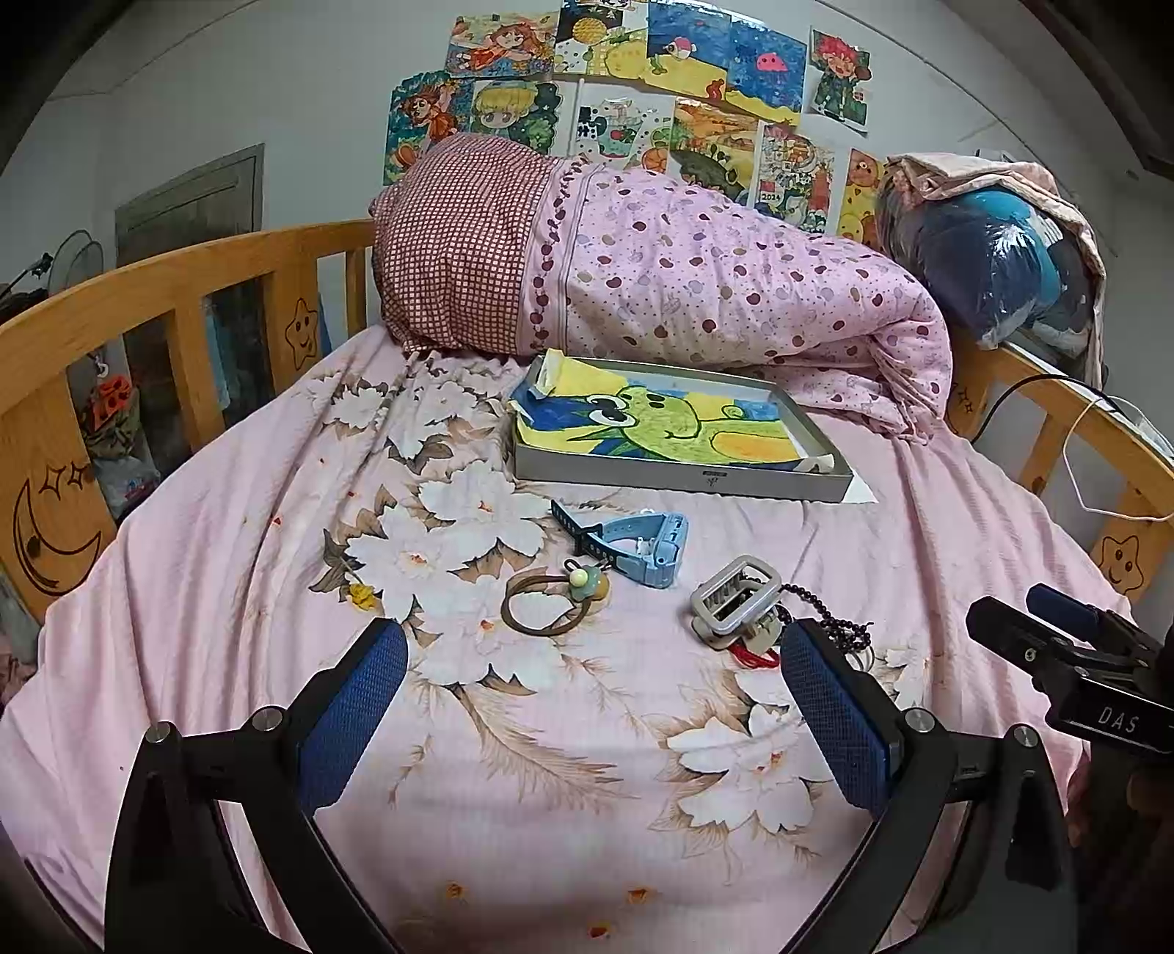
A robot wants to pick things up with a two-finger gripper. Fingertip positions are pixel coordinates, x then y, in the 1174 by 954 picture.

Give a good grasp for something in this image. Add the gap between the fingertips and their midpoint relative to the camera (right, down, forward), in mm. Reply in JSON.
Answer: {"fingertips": [[552, 582], [613, 593]], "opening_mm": 41, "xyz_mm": [-4, 61, 288]}

